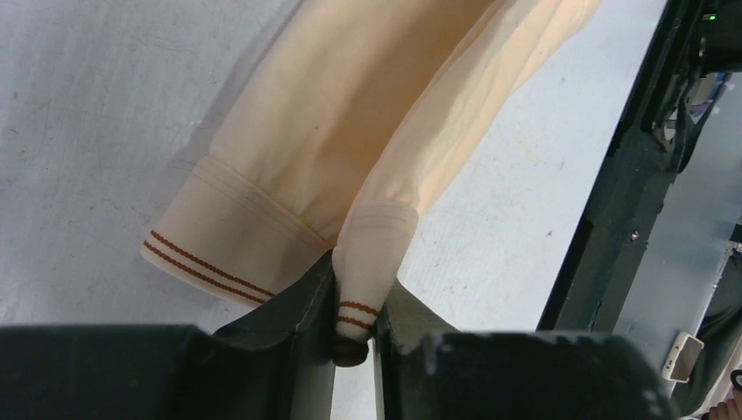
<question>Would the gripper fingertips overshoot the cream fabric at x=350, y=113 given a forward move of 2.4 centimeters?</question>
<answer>No.</answer>
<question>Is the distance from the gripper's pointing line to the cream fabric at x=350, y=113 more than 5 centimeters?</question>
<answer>No.</answer>
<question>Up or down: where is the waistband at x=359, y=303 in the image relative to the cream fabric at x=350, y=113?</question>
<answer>down</answer>
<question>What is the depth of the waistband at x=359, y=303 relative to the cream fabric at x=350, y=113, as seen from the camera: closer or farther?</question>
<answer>closer</answer>
